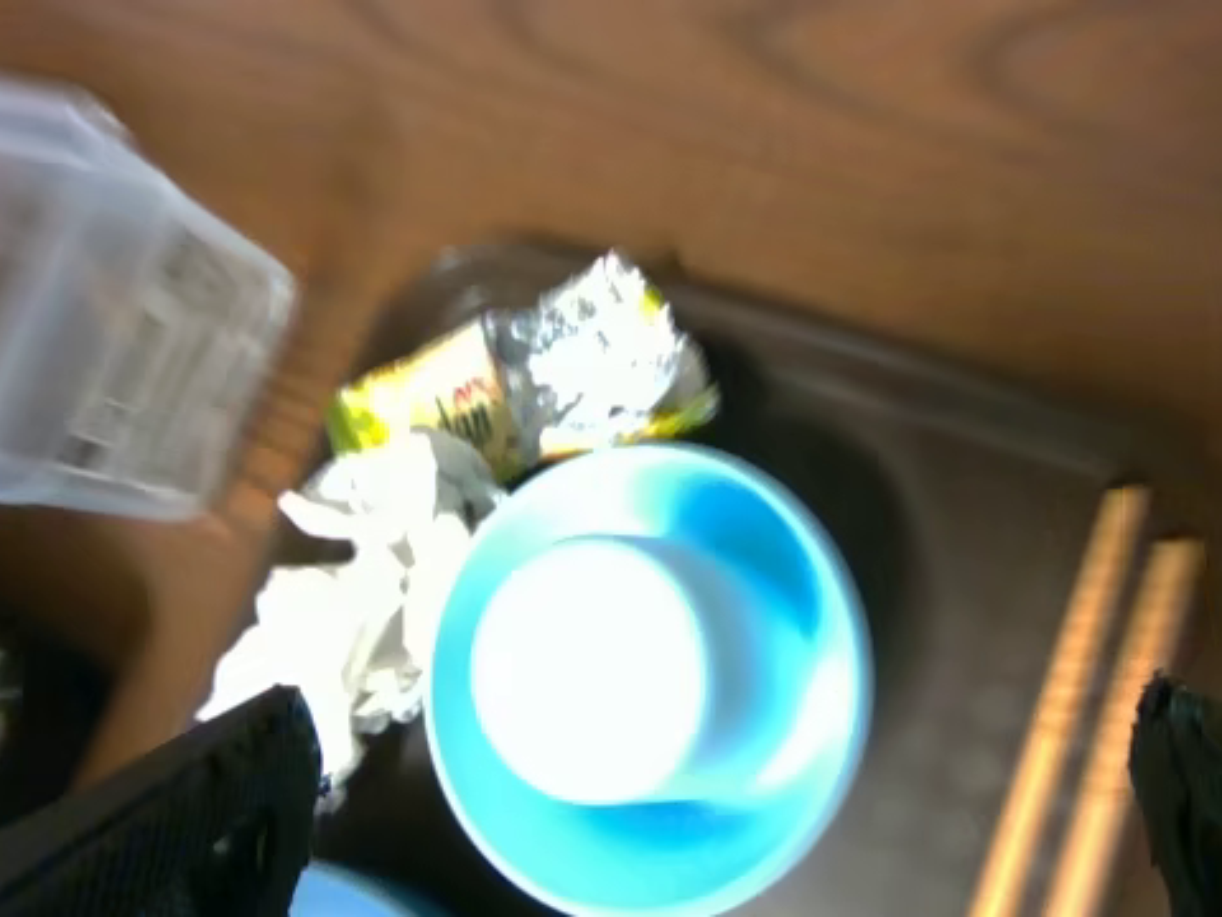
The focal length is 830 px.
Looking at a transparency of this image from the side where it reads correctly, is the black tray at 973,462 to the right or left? Right.
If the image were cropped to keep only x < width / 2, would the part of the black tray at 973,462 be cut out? Yes.
